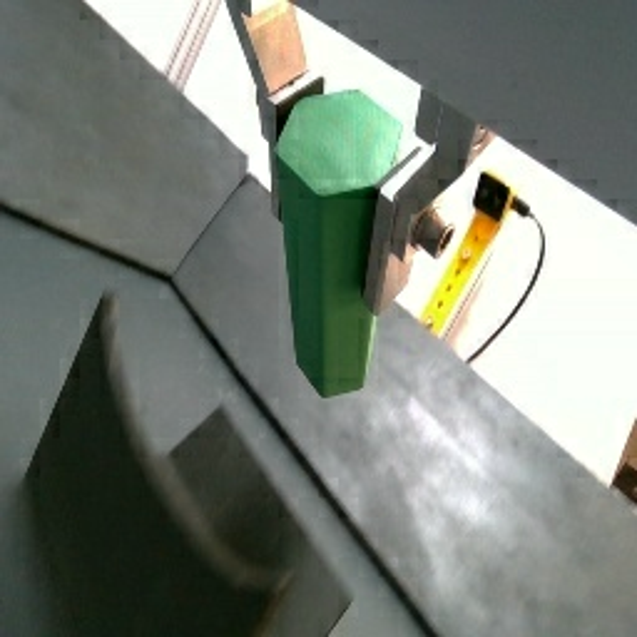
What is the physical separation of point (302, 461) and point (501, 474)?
18.4 cm

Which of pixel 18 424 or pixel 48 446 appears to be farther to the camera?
pixel 18 424

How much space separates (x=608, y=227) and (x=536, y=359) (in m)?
0.14

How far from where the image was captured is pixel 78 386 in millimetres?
165

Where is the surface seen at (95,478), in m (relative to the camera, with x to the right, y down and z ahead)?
(-0.084, 0.046, 0.150)

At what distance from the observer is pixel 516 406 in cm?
40.0

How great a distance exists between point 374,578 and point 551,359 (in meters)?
0.28

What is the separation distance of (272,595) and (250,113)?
797 mm

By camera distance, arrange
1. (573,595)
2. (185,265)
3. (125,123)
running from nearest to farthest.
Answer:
1. (573,595)
2. (125,123)
3. (185,265)

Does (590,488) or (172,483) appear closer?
(172,483)

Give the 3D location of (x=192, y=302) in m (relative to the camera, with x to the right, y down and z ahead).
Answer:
(-0.142, -0.017, 0.469)

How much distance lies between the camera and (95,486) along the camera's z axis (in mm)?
149

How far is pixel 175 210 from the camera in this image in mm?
507

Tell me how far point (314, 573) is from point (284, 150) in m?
0.16

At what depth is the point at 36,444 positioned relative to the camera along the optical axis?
19.0cm

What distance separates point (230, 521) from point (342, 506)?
143 mm

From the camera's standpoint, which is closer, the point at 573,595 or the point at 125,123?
the point at 573,595

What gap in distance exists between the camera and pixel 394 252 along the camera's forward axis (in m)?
0.12

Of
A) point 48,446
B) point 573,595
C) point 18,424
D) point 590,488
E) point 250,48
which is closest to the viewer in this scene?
point 250,48

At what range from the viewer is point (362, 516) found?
1.084 feet

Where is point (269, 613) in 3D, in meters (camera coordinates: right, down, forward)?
(-0.011, 0.061, 0.107)

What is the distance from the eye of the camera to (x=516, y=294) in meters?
0.51

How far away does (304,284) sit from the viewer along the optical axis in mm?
147
